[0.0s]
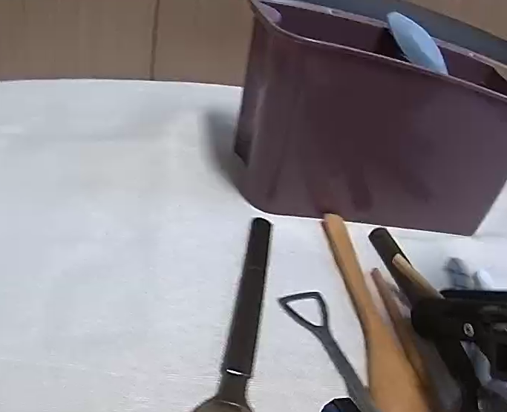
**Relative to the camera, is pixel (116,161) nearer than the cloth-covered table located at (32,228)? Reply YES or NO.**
NO.

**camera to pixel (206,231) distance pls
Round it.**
The z-distance from the camera to pixel (206,231) is 24 centimetres.

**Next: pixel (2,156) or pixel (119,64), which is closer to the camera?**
Of the two, pixel (2,156) and pixel (119,64), the one nearest the camera is pixel (2,156).

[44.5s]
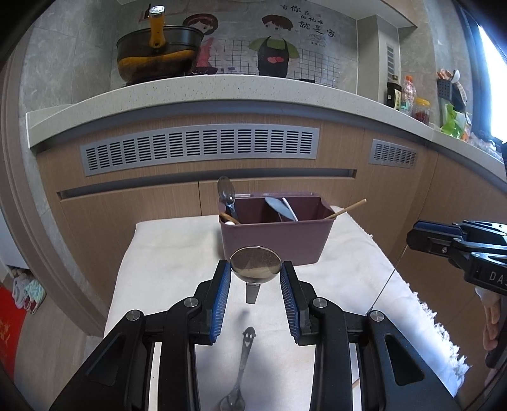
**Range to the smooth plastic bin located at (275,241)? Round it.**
The smooth plastic bin located at (275,241) appears at a camera distance of 30 centimetres.

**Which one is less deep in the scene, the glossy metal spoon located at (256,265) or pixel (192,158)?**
In the comparison between the glossy metal spoon located at (256,265) and pixel (192,158), the closer to the camera is the glossy metal spoon located at (256,265).

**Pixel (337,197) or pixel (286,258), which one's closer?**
Between pixel (286,258) and pixel (337,197), the one closer to the camera is pixel (286,258).

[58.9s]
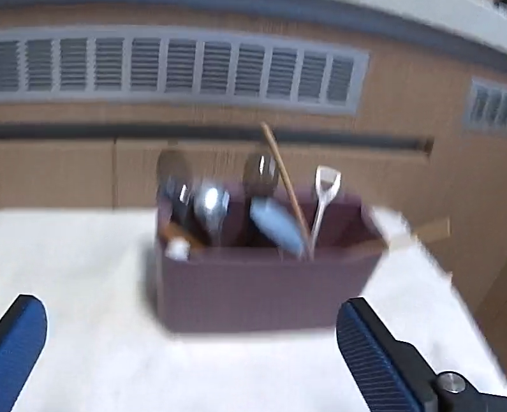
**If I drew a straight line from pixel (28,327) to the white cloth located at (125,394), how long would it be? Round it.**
distance from pixel (28,327) to the white cloth located at (125,394) is roughly 21 centimetres

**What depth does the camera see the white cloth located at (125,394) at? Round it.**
The white cloth located at (125,394) has a depth from the camera of 27 centimetres.

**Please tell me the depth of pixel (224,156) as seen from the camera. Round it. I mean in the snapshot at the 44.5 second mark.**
From the look of it, pixel (224,156) is 42 centimetres from the camera.

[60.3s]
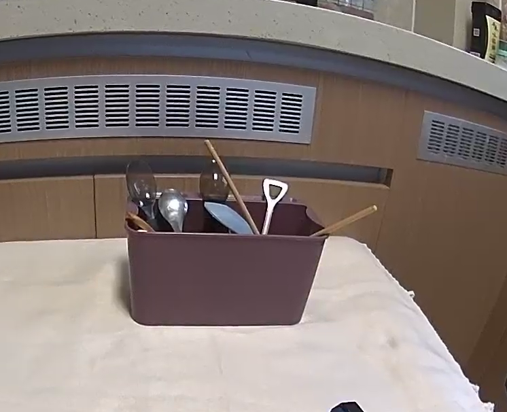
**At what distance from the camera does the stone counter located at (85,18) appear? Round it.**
The estimated depth of the stone counter located at (85,18) from the camera is 42 centimetres.

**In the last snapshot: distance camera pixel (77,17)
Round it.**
The distance from the camera to pixel (77,17) is 42 centimetres.

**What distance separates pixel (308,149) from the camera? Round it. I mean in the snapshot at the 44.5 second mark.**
The camera is separated from pixel (308,149) by 45 centimetres.

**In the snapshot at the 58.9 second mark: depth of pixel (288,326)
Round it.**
Pixel (288,326) has a depth from the camera of 34 centimetres.

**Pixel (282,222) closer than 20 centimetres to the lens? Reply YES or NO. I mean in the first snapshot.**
NO.

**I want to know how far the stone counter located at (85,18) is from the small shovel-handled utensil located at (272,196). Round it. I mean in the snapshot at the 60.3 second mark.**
Measured point to point, the stone counter located at (85,18) and the small shovel-handled utensil located at (272,196) are 29 centimetres apart.

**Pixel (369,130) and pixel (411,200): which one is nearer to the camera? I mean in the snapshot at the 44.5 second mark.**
For pixel (369,130) versus pixel (411,200), closer to the camera is pixel (369,130).

